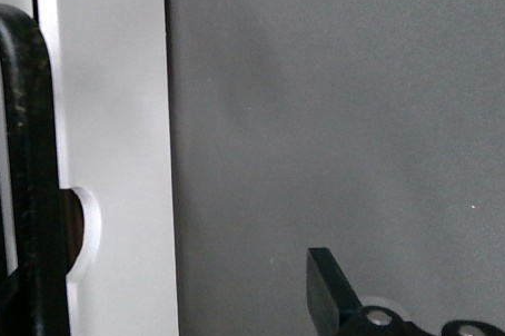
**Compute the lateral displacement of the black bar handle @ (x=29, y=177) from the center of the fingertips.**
left by 4 centimeters

